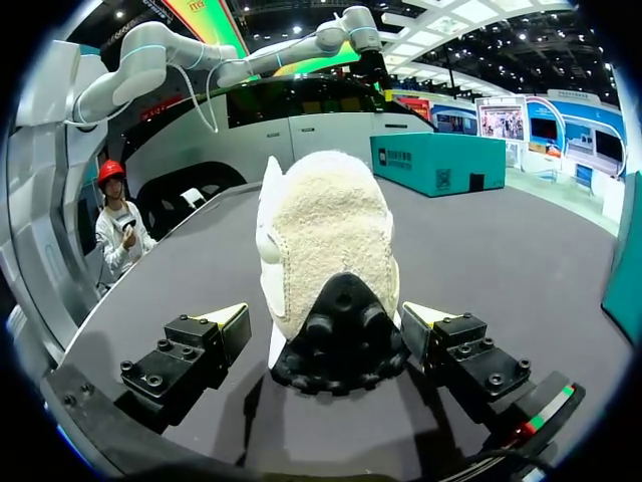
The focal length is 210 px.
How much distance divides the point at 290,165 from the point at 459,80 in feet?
21.571

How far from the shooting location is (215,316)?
3.55 inches

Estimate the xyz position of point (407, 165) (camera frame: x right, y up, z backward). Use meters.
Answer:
(0.212, 0.166, -0.484)

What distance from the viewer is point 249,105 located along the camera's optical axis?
2.143 m

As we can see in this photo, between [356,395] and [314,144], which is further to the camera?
[314,144]

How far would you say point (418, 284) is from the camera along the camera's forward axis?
0.593 ft

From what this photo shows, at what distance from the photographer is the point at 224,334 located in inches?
3.24

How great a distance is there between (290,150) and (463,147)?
7.502 ft

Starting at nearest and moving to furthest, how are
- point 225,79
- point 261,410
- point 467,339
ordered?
point 467,339, point 261,410, point 225,79

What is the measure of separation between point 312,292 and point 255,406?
0.094 meters

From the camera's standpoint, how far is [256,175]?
2453mm

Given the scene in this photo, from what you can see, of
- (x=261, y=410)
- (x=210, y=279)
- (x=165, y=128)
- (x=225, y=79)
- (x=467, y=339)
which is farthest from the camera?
(x=165, y=128)

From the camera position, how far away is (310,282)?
0.248 ft

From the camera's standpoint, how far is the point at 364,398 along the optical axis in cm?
9.4

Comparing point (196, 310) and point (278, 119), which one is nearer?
point (196, 310)

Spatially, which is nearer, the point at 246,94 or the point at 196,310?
the point at 196,310

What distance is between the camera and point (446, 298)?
15.6 cm

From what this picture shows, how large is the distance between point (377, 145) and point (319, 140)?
6.428 ft

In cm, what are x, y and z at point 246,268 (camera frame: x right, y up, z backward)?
(-9.6, -4.6, -25.1)

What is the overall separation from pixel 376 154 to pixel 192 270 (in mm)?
631

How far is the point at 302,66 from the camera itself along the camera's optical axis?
3.347 m

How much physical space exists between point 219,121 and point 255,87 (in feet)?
1.968

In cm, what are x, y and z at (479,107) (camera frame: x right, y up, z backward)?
(471.2, 371.8, -426.1)
